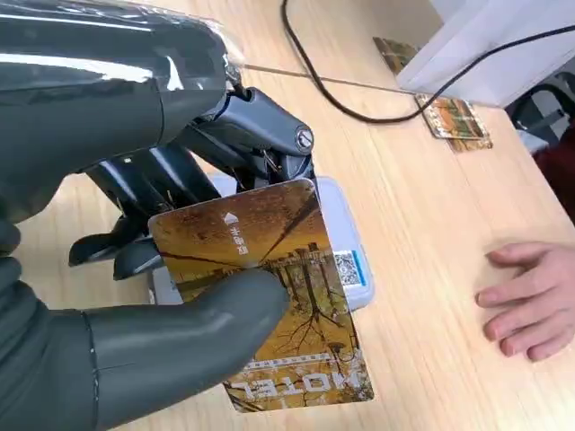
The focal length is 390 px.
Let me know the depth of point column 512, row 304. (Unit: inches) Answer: Roughly 12.4 in from the viewpoint.
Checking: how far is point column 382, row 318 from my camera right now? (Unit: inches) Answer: Close to 9.9 in.
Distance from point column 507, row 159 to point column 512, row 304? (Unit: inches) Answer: About 7.9 in.
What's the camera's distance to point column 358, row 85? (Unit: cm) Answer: Estimated at 37.4 cm.
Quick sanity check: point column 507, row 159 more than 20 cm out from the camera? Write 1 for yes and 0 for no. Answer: 1
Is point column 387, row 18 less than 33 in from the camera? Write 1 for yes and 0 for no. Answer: 1
